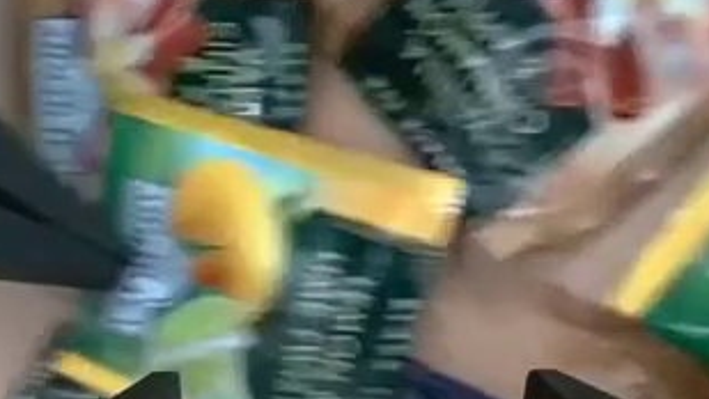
Please tell me whether the surface at column 147, row 365 or the surface at column 659, row 26 is farther from the camera. Reply in plain English.
Answer: My answer is the surface at column 147, row 365.
Which one is less deep in the scene, the surface at column 196, row 97 or the surface at column 579, row 335? Reply in plain English.
Answer: The surface at column 579, row 335 is closer.
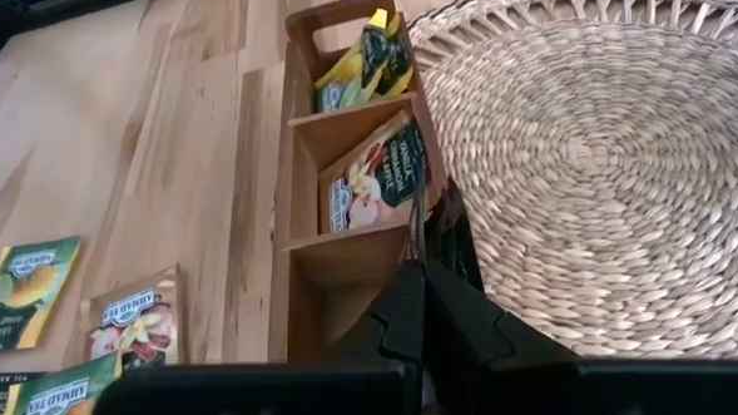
Please tell me whether the surface at column 320, row 3 or the surface at column 11, row 399 is farther from the camera. Reply in plain English.
Answer: My answer is the surface at column 320, row 3.
Which one is less deep in the scene, the surface at column 618, row 246 or the surface at column 90, row 24? Reply in plain English.
Answer: The surface at column 618, row 246 is closer.
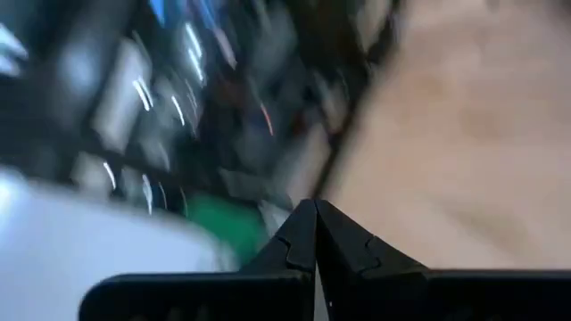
Please tell me whether the surface at column 385, row 234 or the surface at column 334, row 144 is farther from the camera. Reply in plain English.
Answer: My answer is the surface at column 334, row 144.
Which one is less deep in the scene, the surface at column 385, row 27 or the surface at column 500, row 59? Reply in plain English.
Answer: The surface at column 500, row 59 is closer.
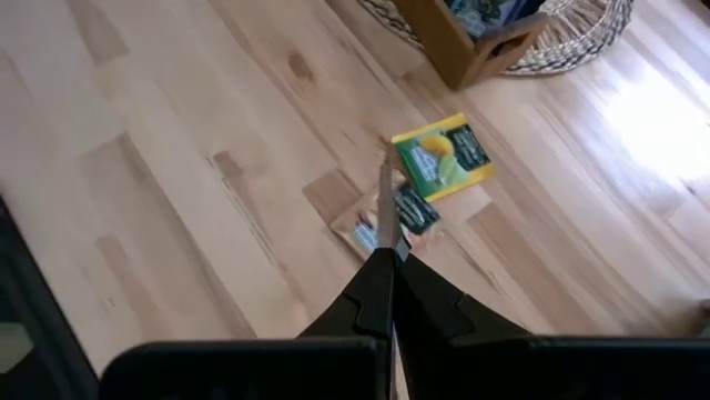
Please tell me whether the surface at column 115, row 203 or the surface at column 404, row 357 is farther from the camera. Reply in plain English.
Answer: My answer is the surface at column 115, row 203.
Which one is less deep in the scene, the surface at column 250, row 222 or the surface at column 599, row 81? Reply in plain English.
Answer: The surface at column 250, row 222 is closer.
